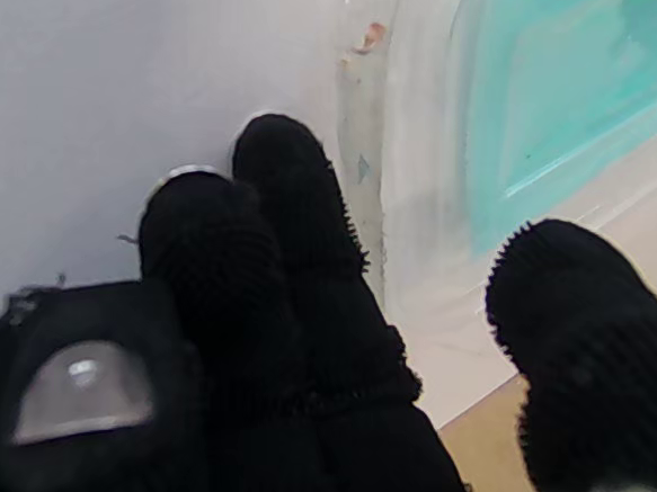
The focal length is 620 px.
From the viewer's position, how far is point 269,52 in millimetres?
106

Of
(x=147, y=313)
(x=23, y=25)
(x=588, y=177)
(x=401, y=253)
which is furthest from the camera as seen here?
(x=588, y=177)

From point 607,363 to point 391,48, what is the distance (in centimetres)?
7.9

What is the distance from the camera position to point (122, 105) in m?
0.094

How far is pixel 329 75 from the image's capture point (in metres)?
0.116

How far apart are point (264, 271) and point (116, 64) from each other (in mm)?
41

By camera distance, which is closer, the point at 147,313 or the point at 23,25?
the point at 147,313

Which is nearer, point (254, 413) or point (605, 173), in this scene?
point (254, 413)

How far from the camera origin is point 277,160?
0.103 meters

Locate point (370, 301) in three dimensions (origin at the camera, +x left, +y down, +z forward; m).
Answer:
(-0.006, 0.008, 0.094)

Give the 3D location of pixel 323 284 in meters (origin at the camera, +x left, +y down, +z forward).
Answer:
(0.001, 0.006, 0.093)

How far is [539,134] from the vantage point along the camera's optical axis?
0.168 m

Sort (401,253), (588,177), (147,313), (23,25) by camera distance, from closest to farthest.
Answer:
(147,313) < (23,25) < (401,253) < (588,177)

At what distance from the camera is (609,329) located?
0.217ft

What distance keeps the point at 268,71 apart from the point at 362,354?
5.3cm

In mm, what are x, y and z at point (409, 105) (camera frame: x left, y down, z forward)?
(-17, -30, 133)

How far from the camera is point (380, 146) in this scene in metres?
0.134

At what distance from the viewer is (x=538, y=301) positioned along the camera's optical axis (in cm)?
8.0

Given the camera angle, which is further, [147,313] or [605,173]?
[605,173]

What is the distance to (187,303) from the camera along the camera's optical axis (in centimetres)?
7.3

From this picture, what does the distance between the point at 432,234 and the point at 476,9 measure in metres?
0.055

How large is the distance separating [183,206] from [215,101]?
0.114 feet

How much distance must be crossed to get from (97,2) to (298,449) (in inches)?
2.61
